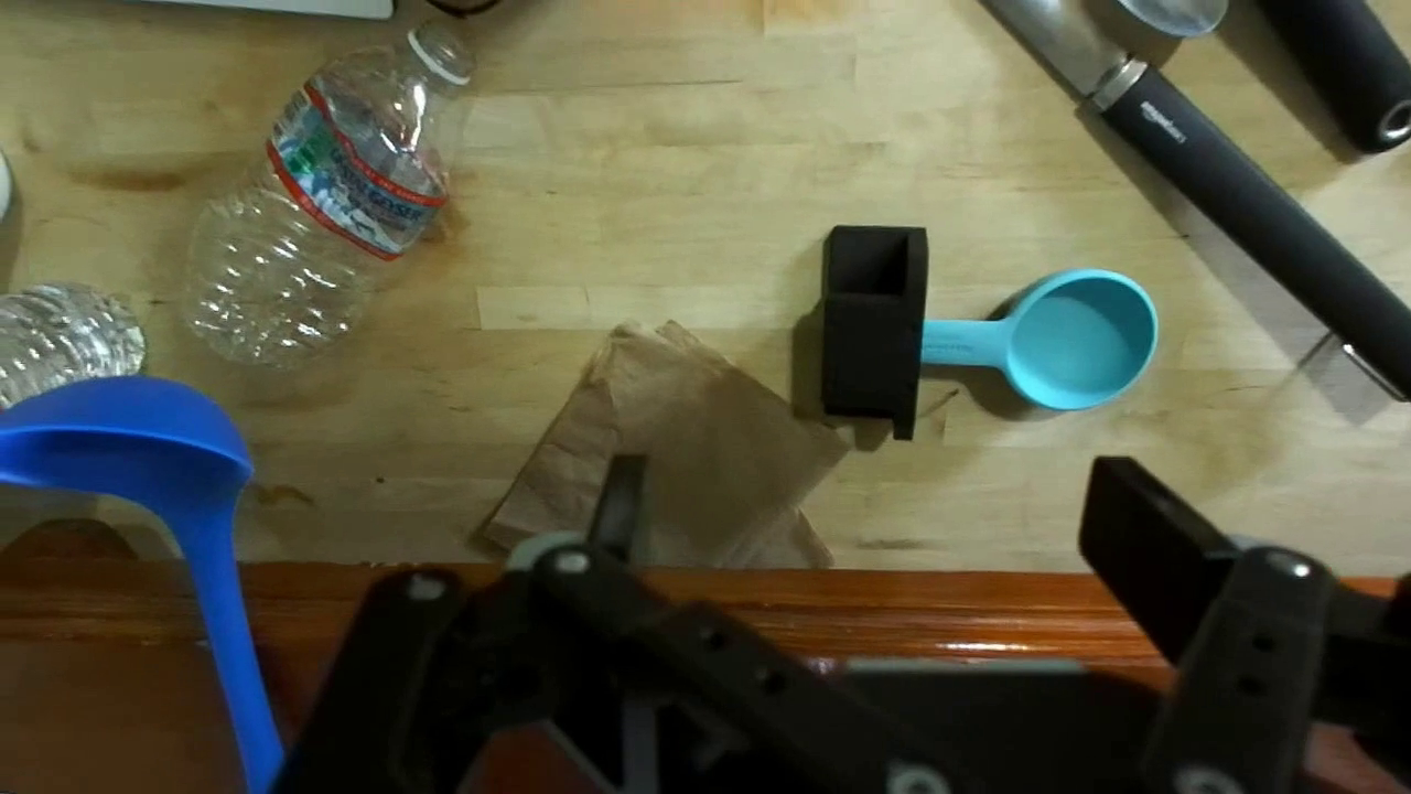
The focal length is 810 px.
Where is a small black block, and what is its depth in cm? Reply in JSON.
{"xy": [874, 332], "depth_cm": 37.4}
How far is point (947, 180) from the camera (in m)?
0.378
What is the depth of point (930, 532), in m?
0.466
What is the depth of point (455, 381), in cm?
44.1
